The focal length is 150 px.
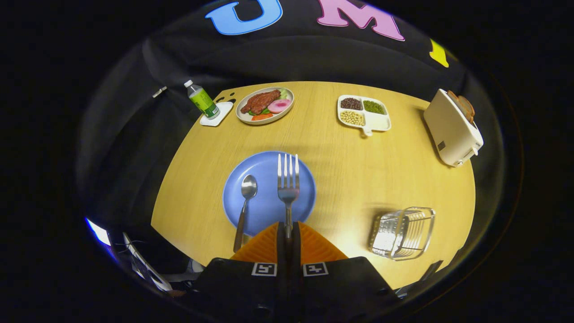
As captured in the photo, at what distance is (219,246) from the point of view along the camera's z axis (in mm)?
277

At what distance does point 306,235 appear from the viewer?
0.110 meters

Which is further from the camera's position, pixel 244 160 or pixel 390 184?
pixel 244 160

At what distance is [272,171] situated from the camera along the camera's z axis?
34.0cm

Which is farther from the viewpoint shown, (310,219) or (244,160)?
(244,160)

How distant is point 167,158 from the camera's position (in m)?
0.698

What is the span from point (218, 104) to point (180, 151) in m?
0.299

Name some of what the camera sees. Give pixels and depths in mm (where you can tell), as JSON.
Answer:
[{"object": "white toaster", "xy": [453, 128]}, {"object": "blue plate", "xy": [265, 208], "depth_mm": 301}, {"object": "wire cutlery holder", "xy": [403, 232]}, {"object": "green bottle", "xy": [202, 100], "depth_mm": 426}, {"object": "metal fork", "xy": [287, 179]}, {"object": "metal spoon", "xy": [248, 194], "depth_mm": 316}]

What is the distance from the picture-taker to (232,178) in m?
0.331

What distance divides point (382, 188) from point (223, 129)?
0.523 m

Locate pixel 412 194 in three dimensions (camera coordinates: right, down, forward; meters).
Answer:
(0.276, 0.069, 0.245)

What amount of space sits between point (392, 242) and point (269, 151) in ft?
1.077

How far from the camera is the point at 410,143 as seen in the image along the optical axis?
304mm

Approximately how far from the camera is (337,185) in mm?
301

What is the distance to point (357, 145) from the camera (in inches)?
13.29

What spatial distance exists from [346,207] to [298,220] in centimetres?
10.2

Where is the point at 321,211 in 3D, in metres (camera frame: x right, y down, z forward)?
(0.061, 0.102, 0.281)
